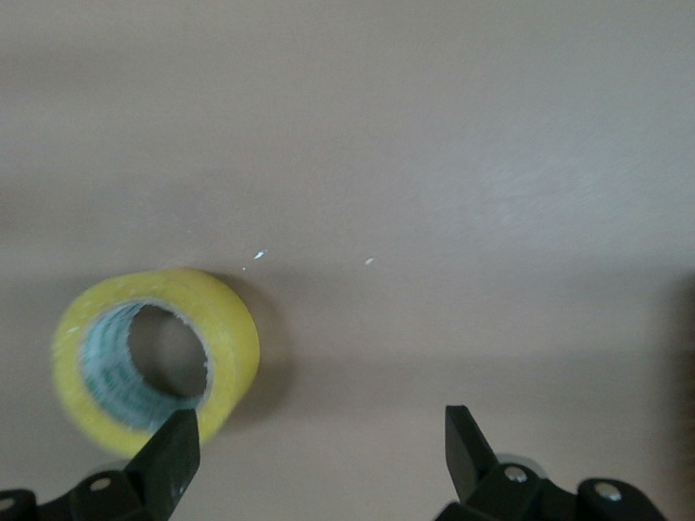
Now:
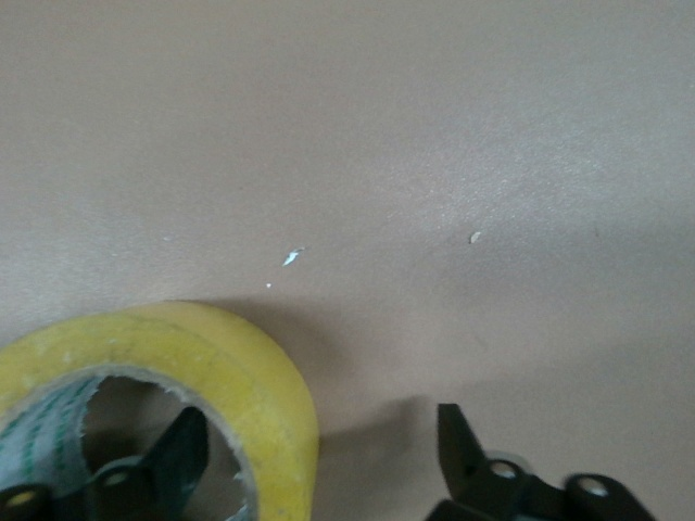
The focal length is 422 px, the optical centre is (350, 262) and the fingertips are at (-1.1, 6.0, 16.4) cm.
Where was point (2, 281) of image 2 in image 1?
[94, 241]
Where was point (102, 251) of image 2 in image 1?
[152, 233]
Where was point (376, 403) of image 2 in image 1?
[294, 348]
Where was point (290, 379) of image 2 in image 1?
[245, 323]
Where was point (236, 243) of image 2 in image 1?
[229, 241]
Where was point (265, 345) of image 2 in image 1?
[234, 303]
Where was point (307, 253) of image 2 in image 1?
[269, 254]
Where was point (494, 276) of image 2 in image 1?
[375, 286]
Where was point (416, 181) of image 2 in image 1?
[339, 222]
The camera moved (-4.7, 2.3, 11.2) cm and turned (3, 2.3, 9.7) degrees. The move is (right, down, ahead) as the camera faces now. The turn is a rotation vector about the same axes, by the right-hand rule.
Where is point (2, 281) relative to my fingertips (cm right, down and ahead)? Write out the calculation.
In image 1: (94, 241)
Lens distortion: small
With the camera's turn undone = (94, 241) rotated by (-3, -2.3, -9.7) degrees = (72, 309)
Parallax in x = 72 − 2 = 70 px
Pixels from centre = 72 − 350 = -278 px
Depth = (focal length × move right − pixels from centre × move ahead) / parallax = (422 × (-4.7) − (-278) × 11.2) / 70 = (-1983.4 − (-3113.6)) / 70 = 1130.2 / 70 = 16.1 cm
Right of the camera = (x − centre x) × depth / focal length = (2 − 350) × 16.1 / 422 = -13.3 cm
Down from the camera = (y − centre y) × depth / focal length = (281 − 262) × 16.1 / 422 = 0.7 cm
Offset = (right, down, depth) − fingertips = (-13.3, 0.7, 16.1) − (-1.1, 6.0, 16.4) = (-12.2, -5.3, -0.3) cm
Between the fingers? no
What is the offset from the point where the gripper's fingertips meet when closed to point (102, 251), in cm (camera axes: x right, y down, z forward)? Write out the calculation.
In image 1: (152, 233)
Lens distortion: small
With the camera's turn undone = (152, 233) rotated by (-3, -2.3, -9.7) degrees = (131, 291)
Parallax in y = 291 − 251 = 40 px
Pixels from centre = 291 − 262 = 29 px
Depth = (focal length × move down − pixels from centre × move ahead) / parallax = (422 × 2.3 − 29 × 11.2) / 40 = (970.6 − 324.8) / 40 = 645.8 / 40 = 16.1 cm
Right of the camera = (x − centre x) × depth / focal length = (102 − 350) × 16.1 / 422 = -9.5 cm
Down from the camera = (y − centre y) × depth / focal length = (251 − 262) × 16.1 / 422 = -0.4 cm
Offset = (right, down, depth) − fingertips = (-9.5, -0.4, 16.1) − (-1.1, 6.0, 16.4) = (-8.4, -6.4, -0.3) cm
Between the fingers? no
